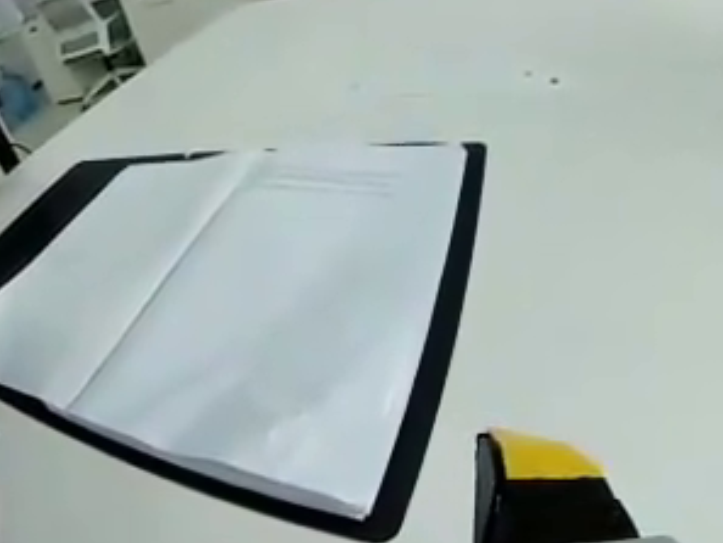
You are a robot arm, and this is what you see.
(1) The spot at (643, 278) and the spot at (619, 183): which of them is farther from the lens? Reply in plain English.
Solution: the spot at (619, 183)
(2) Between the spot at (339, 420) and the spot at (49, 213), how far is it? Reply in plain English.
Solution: Around 42.5 centimetres, point to point.
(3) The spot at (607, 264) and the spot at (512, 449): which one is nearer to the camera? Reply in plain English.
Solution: The spot at (512, 449), I think.
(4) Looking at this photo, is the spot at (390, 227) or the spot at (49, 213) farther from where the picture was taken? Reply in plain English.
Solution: I think the spot at (49, 213).
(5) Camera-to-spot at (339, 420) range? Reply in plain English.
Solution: It's 23.9 centimetres away.
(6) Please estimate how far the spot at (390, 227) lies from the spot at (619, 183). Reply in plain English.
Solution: They're about 18.0 centimetres apart.
